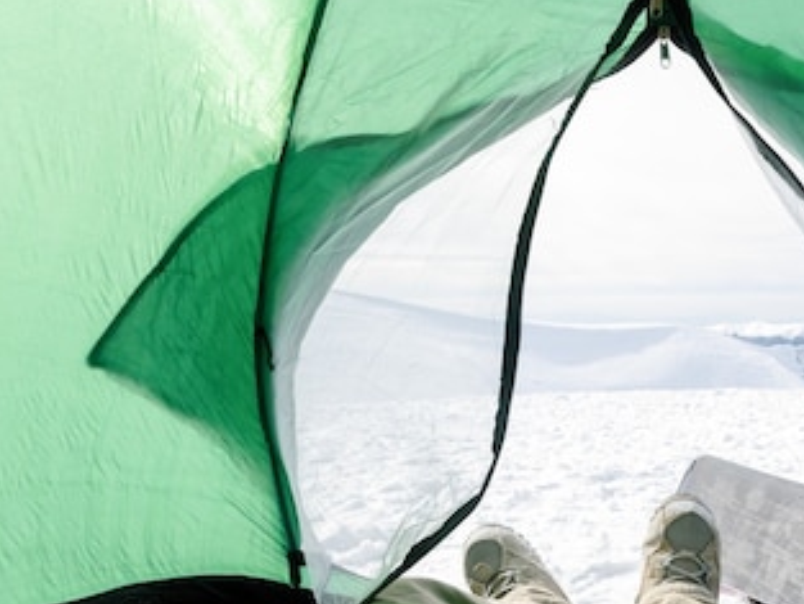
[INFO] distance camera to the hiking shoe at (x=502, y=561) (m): 1.45
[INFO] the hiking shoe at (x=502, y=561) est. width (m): 0.12
